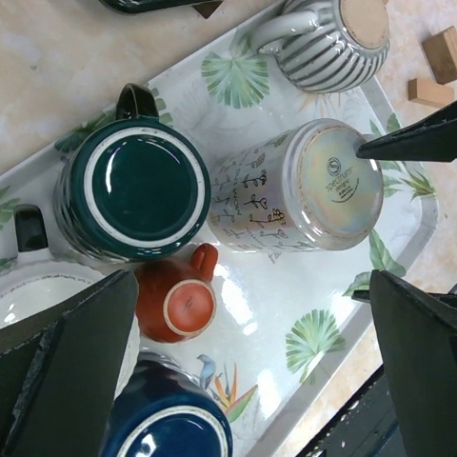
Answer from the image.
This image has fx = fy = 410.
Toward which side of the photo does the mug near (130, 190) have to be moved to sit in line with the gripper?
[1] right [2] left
[1]

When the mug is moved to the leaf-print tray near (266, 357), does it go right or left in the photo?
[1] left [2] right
[2]

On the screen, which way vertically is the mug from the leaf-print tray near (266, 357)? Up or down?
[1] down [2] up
[2]

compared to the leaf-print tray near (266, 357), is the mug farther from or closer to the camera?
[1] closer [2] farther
[1]

